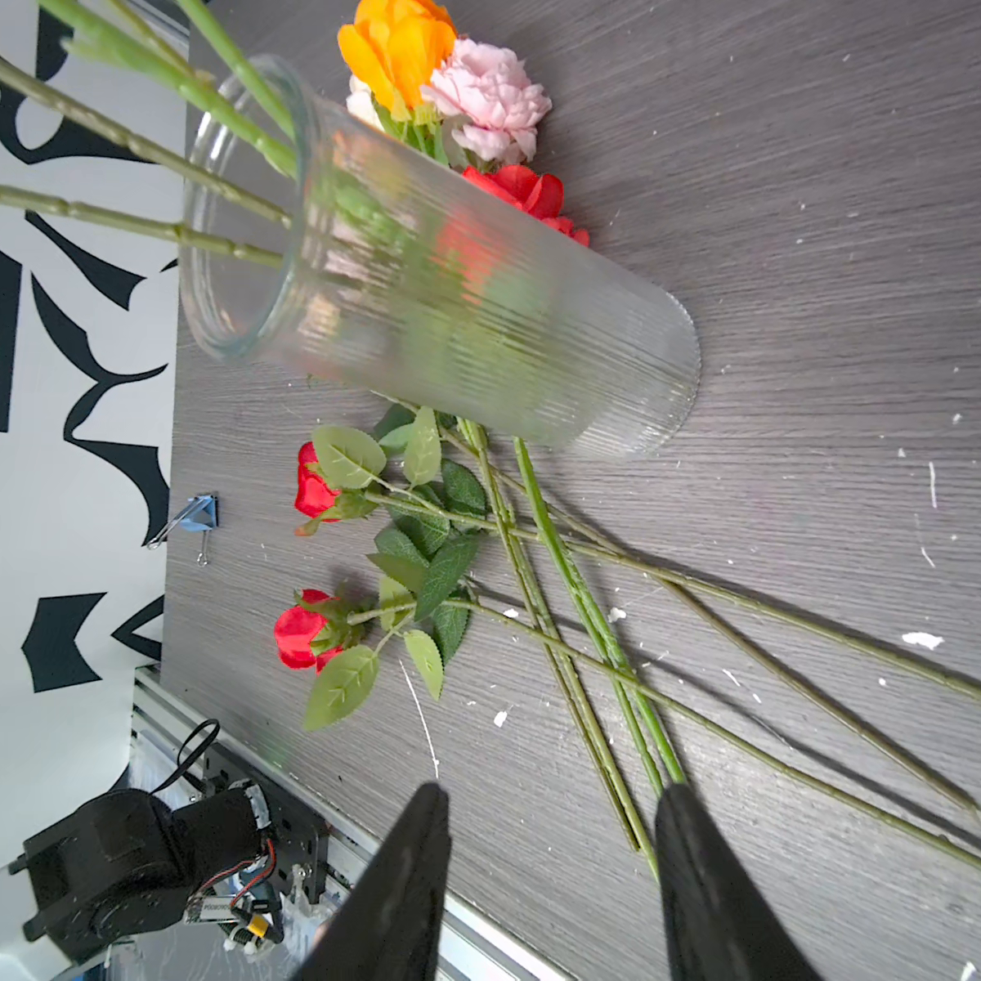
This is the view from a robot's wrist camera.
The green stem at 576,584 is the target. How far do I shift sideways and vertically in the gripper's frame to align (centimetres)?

Shift 1.2 centimetres right and 8.3 centimetres down.

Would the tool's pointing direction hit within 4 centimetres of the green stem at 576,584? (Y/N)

N

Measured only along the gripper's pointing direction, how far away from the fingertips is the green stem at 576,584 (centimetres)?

17.9 centimetres in the pointing direction.

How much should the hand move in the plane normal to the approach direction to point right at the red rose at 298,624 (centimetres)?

It's 18.1 centimetres left and 16.3 centimetres down.

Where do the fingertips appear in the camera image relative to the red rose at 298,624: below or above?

The fingertips appear below the red rose at 298,624 in the camera image.

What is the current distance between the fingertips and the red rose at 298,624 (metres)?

Close to 0.348 metres.

